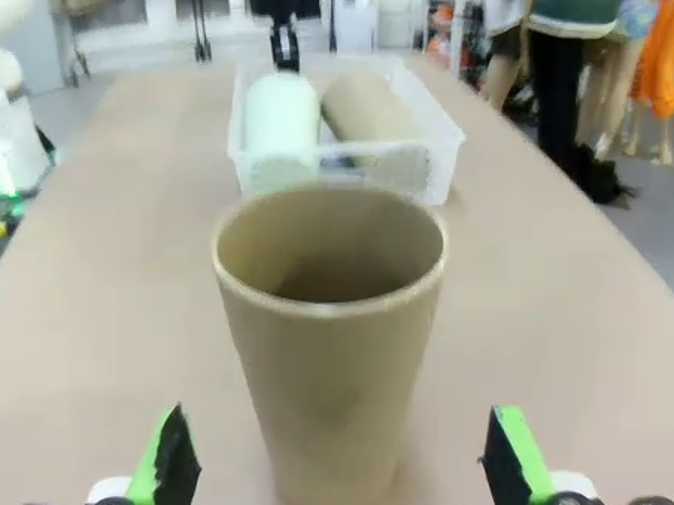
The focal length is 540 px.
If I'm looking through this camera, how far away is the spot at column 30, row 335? 36.6 cm
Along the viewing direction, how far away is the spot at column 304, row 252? 23.7 cm
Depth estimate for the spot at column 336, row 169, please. 46.9 cm
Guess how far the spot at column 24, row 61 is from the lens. 324.3 cm
